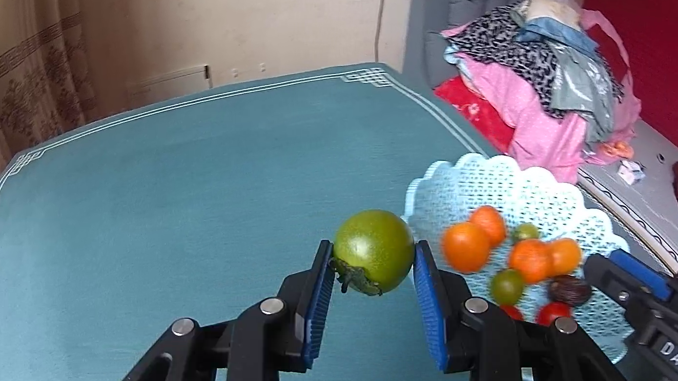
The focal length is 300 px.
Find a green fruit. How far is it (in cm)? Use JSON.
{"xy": [373, 243], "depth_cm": 10.7}
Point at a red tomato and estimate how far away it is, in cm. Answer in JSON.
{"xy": [555, 310], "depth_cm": 17.8}
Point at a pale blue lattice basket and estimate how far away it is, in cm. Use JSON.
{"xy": [441, 199], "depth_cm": 25.4}
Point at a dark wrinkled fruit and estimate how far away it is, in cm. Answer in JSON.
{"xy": [568, 290], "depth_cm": 18.9}
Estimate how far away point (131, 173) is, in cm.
26.5
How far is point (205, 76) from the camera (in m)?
1.199
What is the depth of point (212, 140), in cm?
33.2
